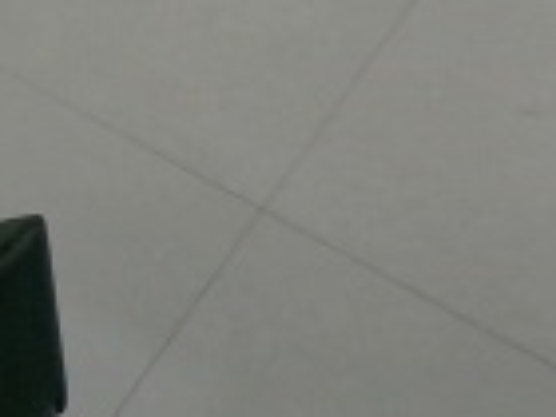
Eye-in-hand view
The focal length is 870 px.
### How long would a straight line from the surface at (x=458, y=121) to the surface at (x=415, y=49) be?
2.4 centimetres

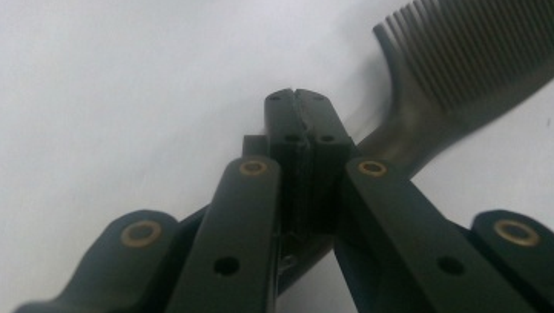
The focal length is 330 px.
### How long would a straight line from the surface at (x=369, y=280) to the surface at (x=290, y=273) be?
3.7 centimetres

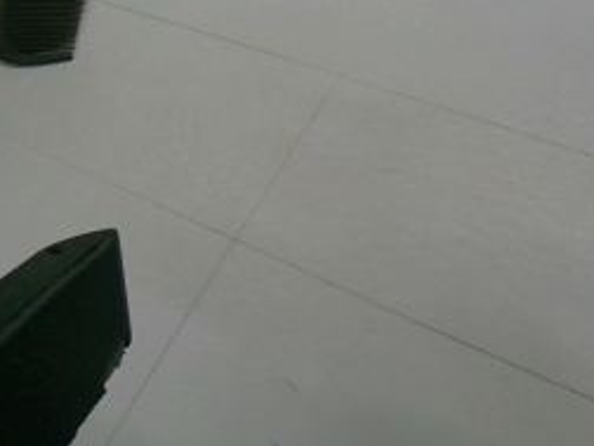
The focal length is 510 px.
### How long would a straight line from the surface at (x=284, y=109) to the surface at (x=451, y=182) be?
8.2 centimetres

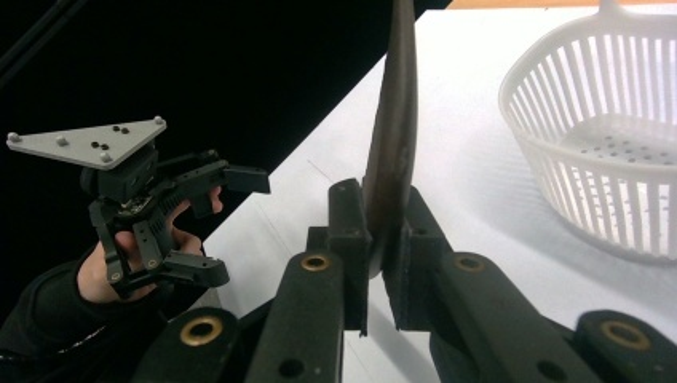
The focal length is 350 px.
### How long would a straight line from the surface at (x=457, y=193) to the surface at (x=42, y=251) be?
120.5 centimetres

